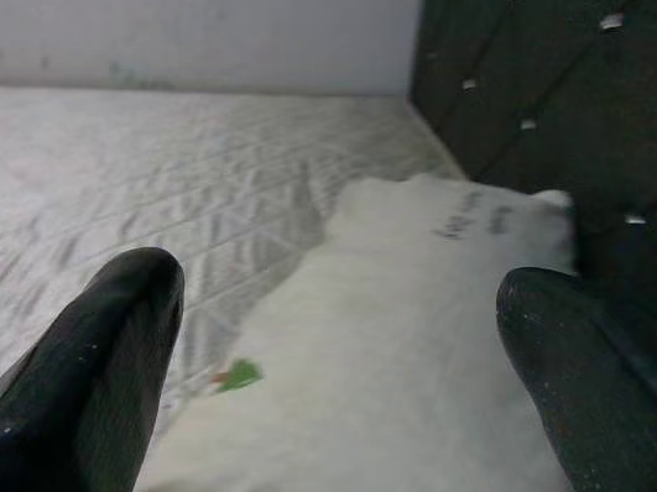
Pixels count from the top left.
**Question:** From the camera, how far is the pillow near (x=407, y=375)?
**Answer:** 0.400 m

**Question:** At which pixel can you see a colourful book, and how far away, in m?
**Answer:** The camera can't see the colourful book from here.

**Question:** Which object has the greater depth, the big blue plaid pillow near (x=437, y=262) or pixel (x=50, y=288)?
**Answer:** I can't see the big blue plaid pillow here.

